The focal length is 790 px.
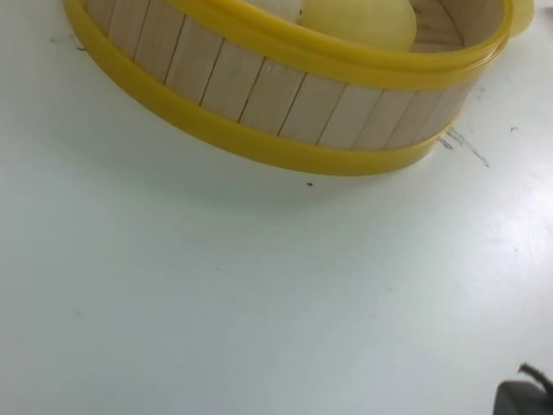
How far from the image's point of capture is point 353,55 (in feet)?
1.069

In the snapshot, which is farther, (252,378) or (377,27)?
(377,27)

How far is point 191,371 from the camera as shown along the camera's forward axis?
269mm

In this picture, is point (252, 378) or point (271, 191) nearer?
point (252, 378)

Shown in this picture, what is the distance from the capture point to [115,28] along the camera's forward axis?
0.353m

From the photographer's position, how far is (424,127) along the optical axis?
1.248 ft

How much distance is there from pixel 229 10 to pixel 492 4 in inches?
6.91

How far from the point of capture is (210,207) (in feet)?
1.078

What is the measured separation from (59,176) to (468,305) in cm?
18.1

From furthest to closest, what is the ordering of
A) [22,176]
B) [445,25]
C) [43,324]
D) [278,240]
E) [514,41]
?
[514,41]
[445,25]
[278,240]
[22,176]
[43,324]

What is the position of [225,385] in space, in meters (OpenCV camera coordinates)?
(-0.018, 0.062, 0.270)

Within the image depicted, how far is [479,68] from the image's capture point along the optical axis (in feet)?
1.234

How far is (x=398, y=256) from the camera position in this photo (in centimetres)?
35.0

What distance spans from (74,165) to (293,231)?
0.312ft

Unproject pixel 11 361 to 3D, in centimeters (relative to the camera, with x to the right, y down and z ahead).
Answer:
(-8.4, 4.9, 24.8)

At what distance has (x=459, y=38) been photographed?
44.7 centimetres

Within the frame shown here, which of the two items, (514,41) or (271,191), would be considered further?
(514,41)

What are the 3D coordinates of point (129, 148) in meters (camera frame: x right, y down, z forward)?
(-0.063, -0.025, 0.336)

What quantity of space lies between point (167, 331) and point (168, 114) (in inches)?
4.61

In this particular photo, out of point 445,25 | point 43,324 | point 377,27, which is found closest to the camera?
point 43,324

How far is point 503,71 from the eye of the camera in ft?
1.663

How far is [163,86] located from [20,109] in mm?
62

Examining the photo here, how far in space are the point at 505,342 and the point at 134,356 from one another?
16.1cm
